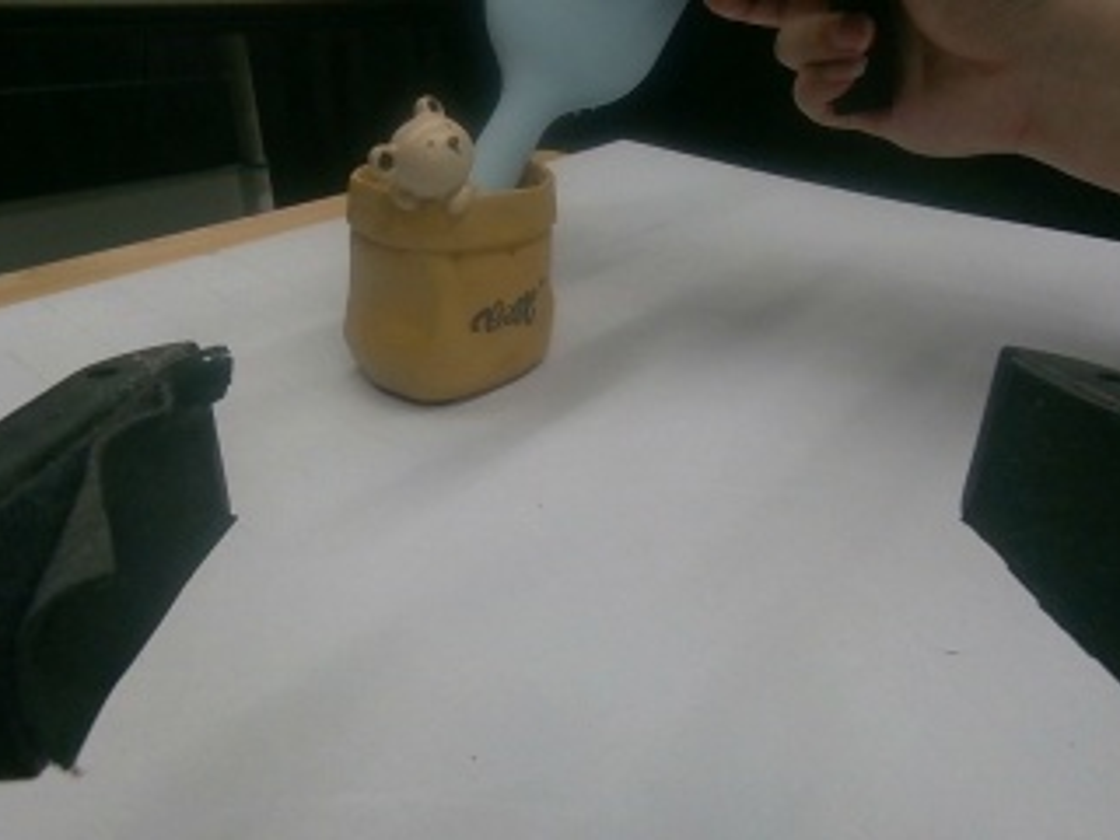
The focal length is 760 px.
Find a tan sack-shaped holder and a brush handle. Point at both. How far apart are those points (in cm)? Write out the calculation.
Tan sack-shaped holder: pixel (449, 306), depth ≈ 26.3 cm
Brush handle: pixel (873, 92), depth ≈ 30.7 cm
Difference in the image plane ≈ 19.1 cm
Depth difference = 30.7 - 26.3 = 4.4 cm
Distance = √(difference in the image plane² + depth difference²) = √(19.1² + 4.4²) = 19.6 cm
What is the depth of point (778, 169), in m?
0.675
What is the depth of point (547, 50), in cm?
27.8
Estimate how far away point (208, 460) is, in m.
0.087
